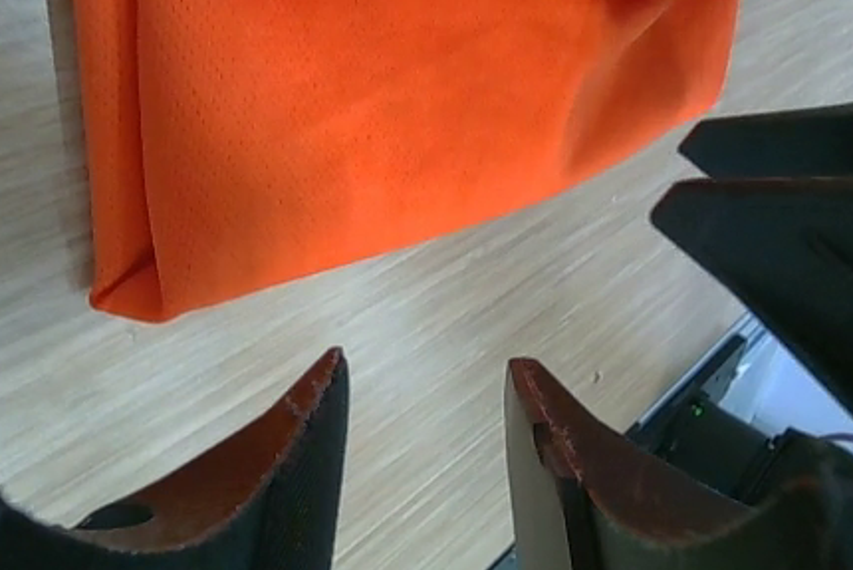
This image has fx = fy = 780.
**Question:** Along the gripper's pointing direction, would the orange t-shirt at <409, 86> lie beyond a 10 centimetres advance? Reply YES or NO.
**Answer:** NO

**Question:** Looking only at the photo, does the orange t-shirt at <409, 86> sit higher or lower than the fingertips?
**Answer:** higher

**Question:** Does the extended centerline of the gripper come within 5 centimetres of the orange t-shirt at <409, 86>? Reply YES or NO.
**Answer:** YES

